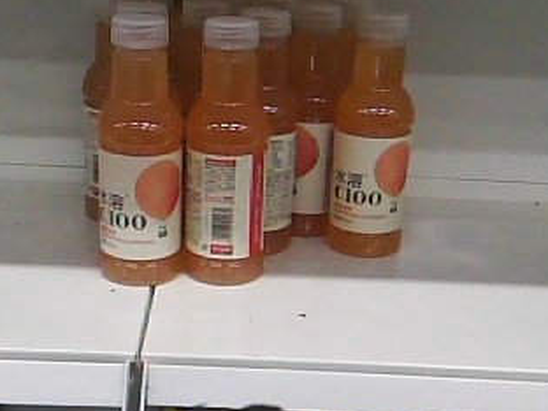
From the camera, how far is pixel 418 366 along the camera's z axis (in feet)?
1.89

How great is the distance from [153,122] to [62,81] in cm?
25.4

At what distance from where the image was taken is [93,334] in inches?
23.07

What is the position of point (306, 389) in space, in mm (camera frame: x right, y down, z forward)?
(21, 122, 570)

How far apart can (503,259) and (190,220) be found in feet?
0.90

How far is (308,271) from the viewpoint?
702mm

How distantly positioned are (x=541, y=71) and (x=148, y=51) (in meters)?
0.42

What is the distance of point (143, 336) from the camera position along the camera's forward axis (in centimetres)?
58.9

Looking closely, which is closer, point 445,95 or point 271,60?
point 271,60

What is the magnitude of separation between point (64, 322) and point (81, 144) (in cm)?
30.1

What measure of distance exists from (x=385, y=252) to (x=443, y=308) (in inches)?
3.83

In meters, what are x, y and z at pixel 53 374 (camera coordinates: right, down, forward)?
(-0.144, 0.111, 0.556)

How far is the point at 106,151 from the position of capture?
63.0 centimetres

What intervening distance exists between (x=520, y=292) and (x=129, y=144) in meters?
0.32

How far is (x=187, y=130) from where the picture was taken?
641mm

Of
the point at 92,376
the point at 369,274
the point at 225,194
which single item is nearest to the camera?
the point at 92,376

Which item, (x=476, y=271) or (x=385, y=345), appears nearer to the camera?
(x=385, y=345)

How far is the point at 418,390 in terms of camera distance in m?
0.57

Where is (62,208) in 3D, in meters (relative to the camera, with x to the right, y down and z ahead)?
(-0.197, 0.003, 0.800)

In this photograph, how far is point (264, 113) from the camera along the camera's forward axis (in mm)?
644

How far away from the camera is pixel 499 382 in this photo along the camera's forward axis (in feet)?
1.88

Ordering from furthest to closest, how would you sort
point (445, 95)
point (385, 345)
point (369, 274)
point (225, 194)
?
1. point (445, 95)
2. point (369, 274)
3. point (225, 194)
4. point (385, 345)
